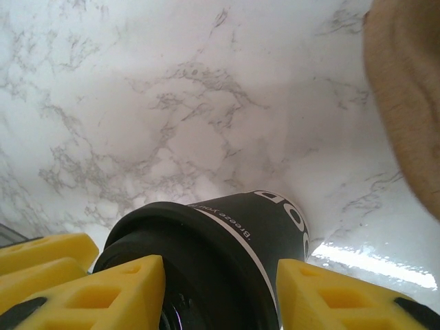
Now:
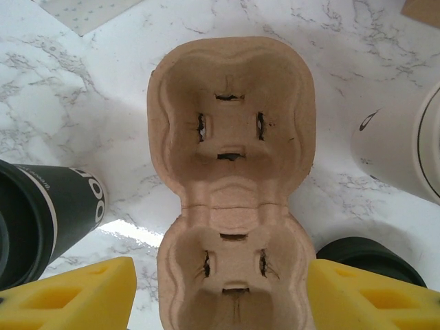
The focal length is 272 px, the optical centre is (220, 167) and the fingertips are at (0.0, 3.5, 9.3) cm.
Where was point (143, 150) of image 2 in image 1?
[335, 163]
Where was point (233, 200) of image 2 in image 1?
out of view
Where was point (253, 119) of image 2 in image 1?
out of view
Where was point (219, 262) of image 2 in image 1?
out of view
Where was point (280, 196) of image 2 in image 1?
out of view
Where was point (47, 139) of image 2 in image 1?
[212, 176]
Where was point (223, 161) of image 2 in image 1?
out of view
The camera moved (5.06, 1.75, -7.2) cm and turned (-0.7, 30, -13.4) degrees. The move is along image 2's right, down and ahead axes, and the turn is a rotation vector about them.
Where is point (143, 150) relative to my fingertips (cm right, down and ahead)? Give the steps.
Match in image 1: (335, 163)
Lens distortion: small
Without the rotation = (335, 163) rotated by (0.7, -30, 13.4) degrees = (186, 169)
Shift in x = 186 - 143 = 43 px
Pixels from centre = 186 - 220 = -34 px
Depth = (focal length * move right - pixels from centre * move ahead) / shift = (272 * 5.06 - (-34) * (-7.2)) / 43 = (1376.32 - 244.8) / 43 = 1131.52 / 43 = 26.3 cm
Right of the camera = (x - centre x) * depth / focal length = (143 - 220) * 26.3 / 272 = -7.4 cm
Down from the camera = (y - centre y) * depth / focal length = (150 - 167) * 26.3 / 272 = -1.6 cm
Offset = (right, down, depth) - fingertips = (-7.4, -1.6, 26.3) - (0.0, 3.5, 9.3) = (-7.4, -5.1, 17.0) cm
Between the fingers? no
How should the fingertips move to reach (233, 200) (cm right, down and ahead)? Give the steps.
Match in image 1: out of view, so can't triangulate
Depth by eye: about 17.4 cm
Right of the camera = (x - centre x) * depth / focal length = (233 - 220) * 17.4 / 272 = 0.8 cm
Down from the camera = (y - centre y) * depth / focal length = (200 - 167) * 17.4 / 272 = 2.1 cm
Offset = (right, down, depth) - fingertips = (0.8, 2.1, 17.4) - (0.0, 3.5, 9.3) = (0.8, -1.4, 8.1) cm
Between the fingers? no
